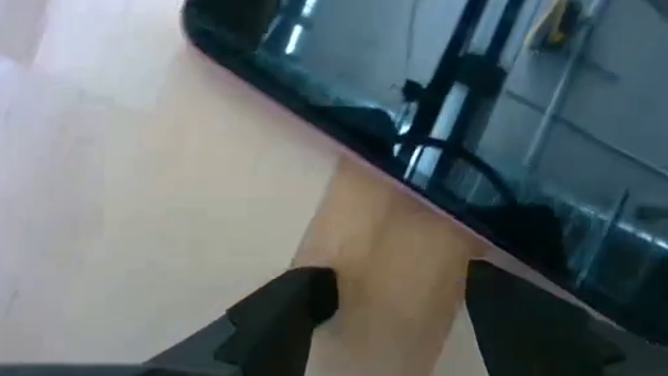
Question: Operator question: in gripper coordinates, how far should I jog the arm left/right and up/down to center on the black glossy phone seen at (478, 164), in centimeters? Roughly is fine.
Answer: Right: 2 cm, up: 3 cm.

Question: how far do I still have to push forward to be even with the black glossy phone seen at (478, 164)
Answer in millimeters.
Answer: Around 10 mm.

